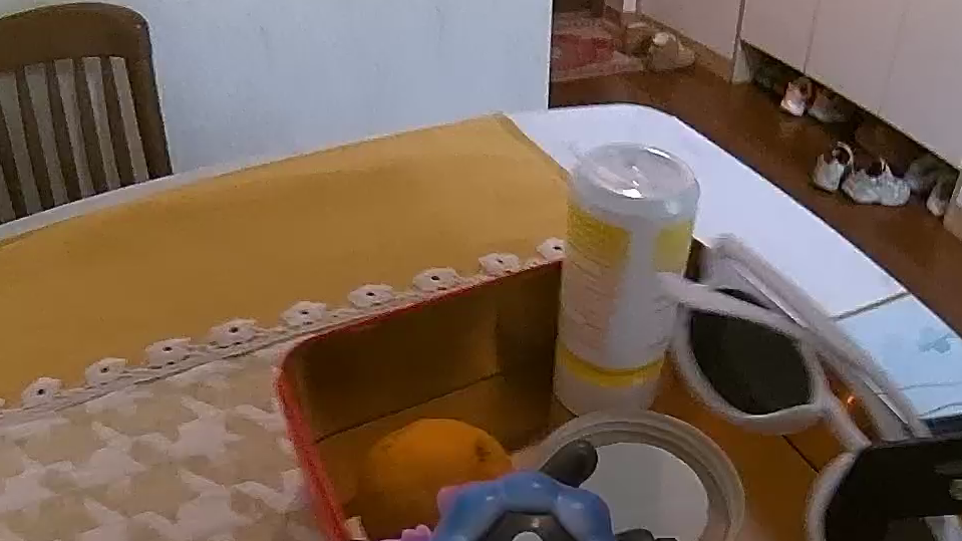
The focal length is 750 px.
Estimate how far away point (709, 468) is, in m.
0.259
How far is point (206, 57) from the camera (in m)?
1.007
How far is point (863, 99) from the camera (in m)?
1.981
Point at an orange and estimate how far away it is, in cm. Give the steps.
Position in the image: (404, 470)
Edge pixels: (359, 514), (481, 430)
Apparent size = √((481 - 359)² + (514 - 430)²) = 148 px
Actual size ≈ 4.7 cm
Distance = focal length · actual size / apparent size = 750 · 4.7 / 148 = 23.8 cm
